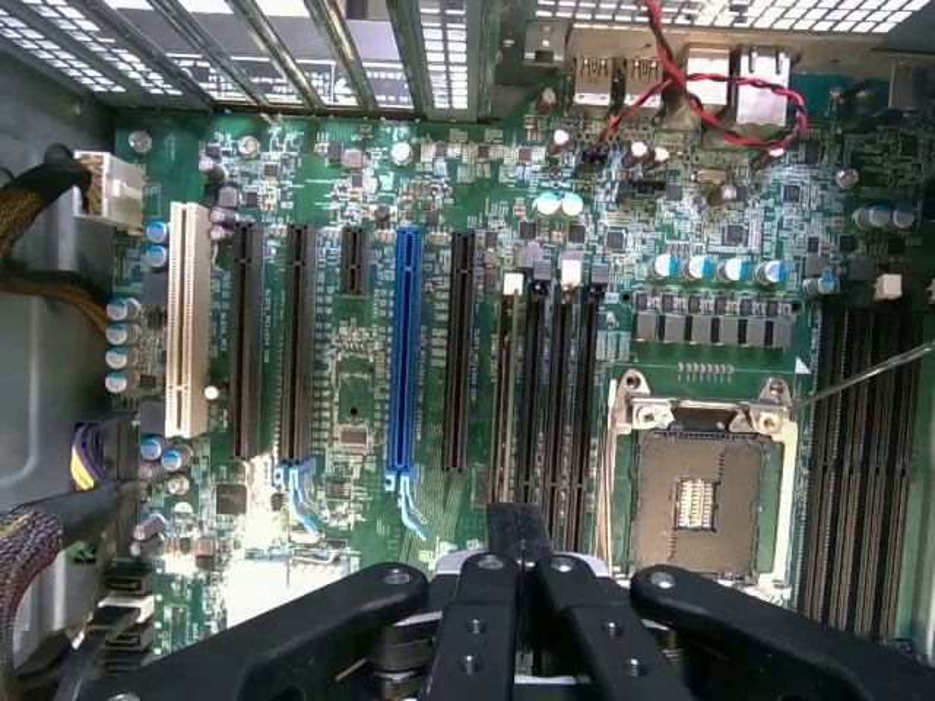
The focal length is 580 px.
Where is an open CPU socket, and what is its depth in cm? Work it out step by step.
Position in the image: (700, 489)
Edges: (631, 481), (792, 489)
Span in pixels = √((792 - 631)² + (489 - 481)²) = 161 px
Real span ≈ 6.4 cm
Distance from the camera = focal length × real span / span in pixels = 580 × 6.4 / 161 = 23.1 cm
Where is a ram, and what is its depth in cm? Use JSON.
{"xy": [509, 395], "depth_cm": 22.0}
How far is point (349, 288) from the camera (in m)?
0.210
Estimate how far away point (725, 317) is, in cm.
21.4
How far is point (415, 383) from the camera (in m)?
0.219
